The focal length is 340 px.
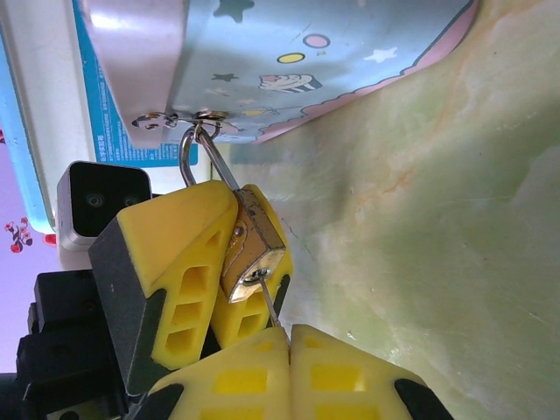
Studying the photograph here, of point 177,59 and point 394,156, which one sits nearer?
point 177,59

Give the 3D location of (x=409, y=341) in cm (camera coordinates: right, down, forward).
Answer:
(3.8, 3.9, 10.1)

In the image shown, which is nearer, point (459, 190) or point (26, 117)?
point (459, 190)

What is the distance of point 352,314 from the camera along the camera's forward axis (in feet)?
0.426

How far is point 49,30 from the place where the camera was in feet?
0.893

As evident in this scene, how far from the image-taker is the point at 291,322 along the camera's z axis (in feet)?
0.626

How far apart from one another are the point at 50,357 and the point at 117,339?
33mm

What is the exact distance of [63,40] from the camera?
0.280m

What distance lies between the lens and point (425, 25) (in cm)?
7.1

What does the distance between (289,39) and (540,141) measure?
52 millimetres

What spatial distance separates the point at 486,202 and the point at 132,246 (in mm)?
97

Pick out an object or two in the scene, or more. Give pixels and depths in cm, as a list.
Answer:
- key [269,304]: 12.0 cm
- padlock [252,249]: 10.4 cm

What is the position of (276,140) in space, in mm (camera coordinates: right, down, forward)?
(-3, -39, 192)

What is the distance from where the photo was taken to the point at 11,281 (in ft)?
2.119

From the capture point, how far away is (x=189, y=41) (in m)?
0.069

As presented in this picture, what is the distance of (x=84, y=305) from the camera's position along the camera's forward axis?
0.138m

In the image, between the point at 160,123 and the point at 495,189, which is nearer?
the point at 495,189
